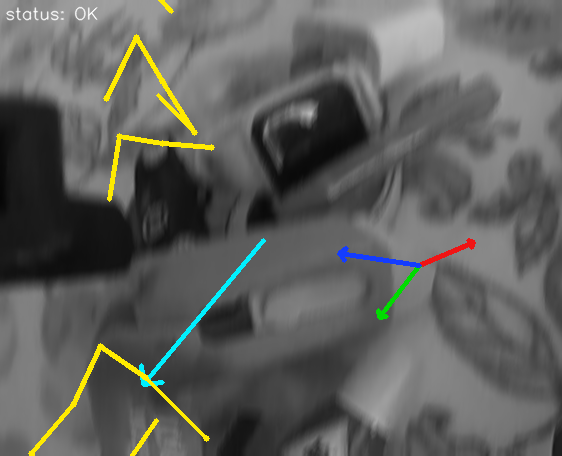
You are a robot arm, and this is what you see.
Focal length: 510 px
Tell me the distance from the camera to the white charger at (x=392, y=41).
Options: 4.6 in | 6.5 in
6.5 in
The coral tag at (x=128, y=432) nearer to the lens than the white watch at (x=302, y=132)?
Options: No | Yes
Yes
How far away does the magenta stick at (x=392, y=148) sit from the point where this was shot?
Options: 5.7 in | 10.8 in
5.7 in
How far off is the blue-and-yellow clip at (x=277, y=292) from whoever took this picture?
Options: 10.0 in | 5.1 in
5.1 in
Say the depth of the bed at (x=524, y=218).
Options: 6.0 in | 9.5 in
6.0 in
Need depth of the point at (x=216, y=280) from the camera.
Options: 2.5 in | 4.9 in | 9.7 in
4.9 in
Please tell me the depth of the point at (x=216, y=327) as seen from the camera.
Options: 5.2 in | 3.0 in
5.2 in
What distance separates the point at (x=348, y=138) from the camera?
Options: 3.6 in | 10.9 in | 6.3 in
6.3 in
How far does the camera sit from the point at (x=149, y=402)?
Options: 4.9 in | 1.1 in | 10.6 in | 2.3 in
4.9 in
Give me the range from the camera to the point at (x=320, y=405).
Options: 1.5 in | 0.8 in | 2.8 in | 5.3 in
5.3 in
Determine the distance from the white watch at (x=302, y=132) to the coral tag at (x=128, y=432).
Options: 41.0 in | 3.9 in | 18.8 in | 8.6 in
3.9 in
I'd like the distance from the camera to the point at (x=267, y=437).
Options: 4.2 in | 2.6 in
4.2 in
